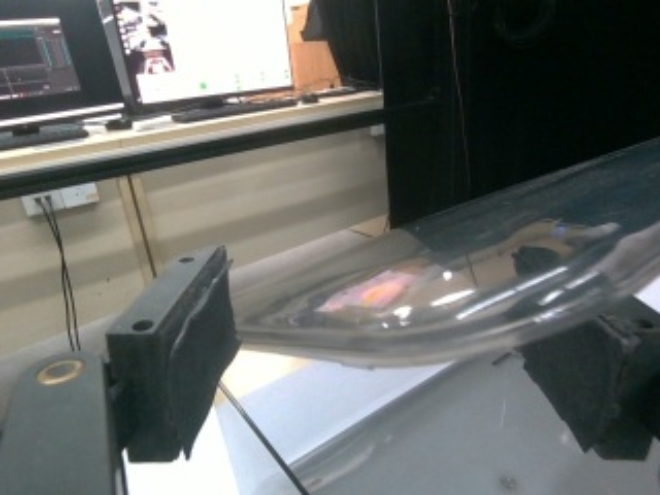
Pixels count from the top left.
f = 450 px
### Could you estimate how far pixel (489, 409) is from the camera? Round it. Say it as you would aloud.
eleven inches

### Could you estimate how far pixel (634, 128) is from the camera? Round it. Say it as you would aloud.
forty-one inches

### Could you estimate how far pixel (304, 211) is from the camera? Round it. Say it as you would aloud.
sixty-four inches

